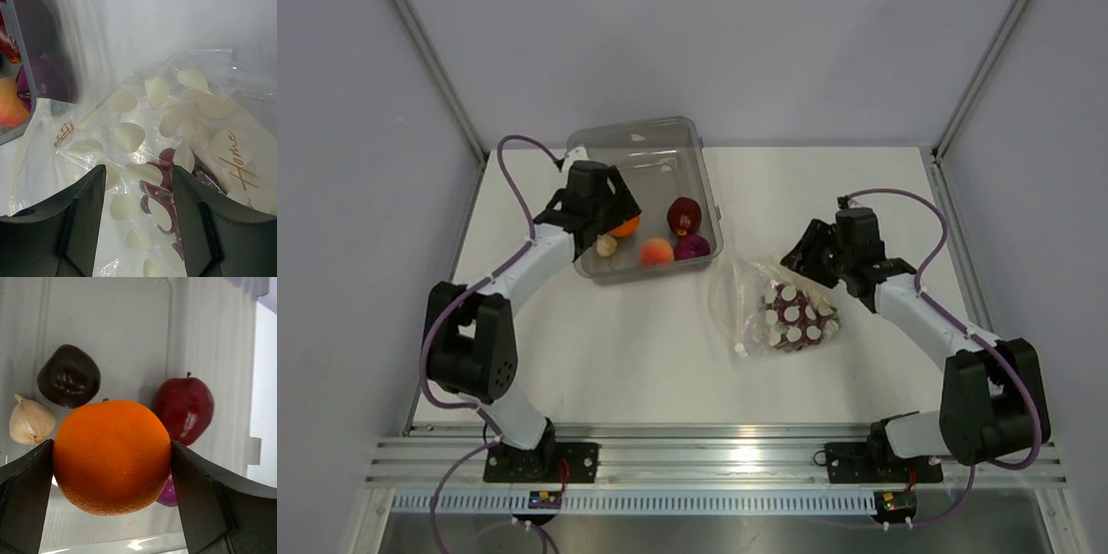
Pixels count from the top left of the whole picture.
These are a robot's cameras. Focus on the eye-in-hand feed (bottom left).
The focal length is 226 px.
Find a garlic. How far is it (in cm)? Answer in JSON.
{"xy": [31, 421], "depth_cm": 22.2}
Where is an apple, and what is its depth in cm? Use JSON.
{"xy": [184, 409], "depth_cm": 26.0}
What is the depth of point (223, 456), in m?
0.380
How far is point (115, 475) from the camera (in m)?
0.113
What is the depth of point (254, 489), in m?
0.070
